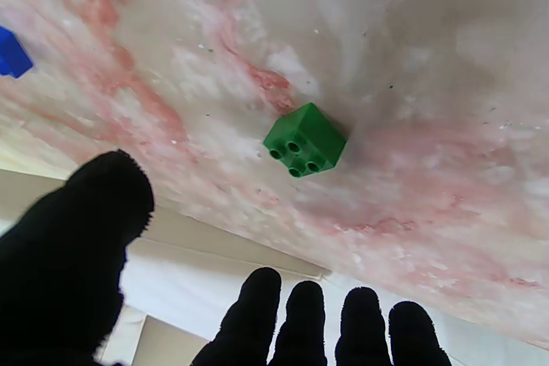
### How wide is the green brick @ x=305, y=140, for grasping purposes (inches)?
1.8 inches.

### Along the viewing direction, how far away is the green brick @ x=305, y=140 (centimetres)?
17.9 centimetres.

